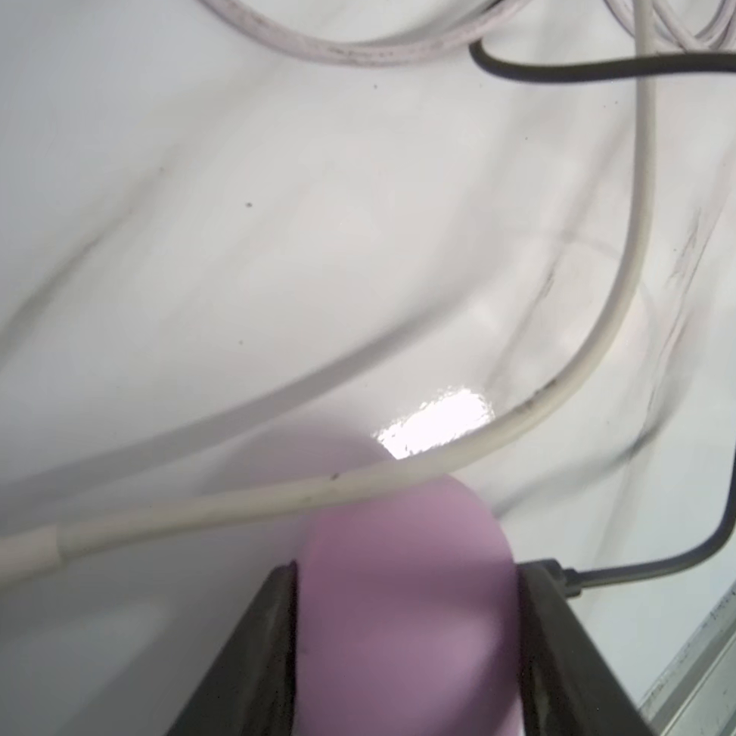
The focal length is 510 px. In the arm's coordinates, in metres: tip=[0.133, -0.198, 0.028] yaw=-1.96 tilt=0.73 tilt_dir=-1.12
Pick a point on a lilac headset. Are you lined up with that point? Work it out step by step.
Lilac headset: at (401, 660)
Spot straight below the gripper: (412, 598)
Gap right in the image ≈ -0.011 m
Gap up in the image ≈ 0.001 m
Image right, in the arm's axes = (cos(yaw), sin(yaw)) = (cos(-1.96), sin(-1.96)) = (-0.379, -0.925)
Image up, in the arm's axes = (-sin(yaw), cos(yaw)) = (0.925, -0.379)
Move = gap right × image right + gap up × image up = -0.011 × (-0.379, -0.925) + 0.001 × (0.925, -0.379) = (0.005, 0.010) m
New position = tip + move = (0.133, -0.198) + (0.005, 0.010) = (0.138, -0.188) m
Distance to move = √(0.005² + 0.010²) = 0.011 m
Lined up (within 0.02 m)? 0.011 < 0.02, so yes
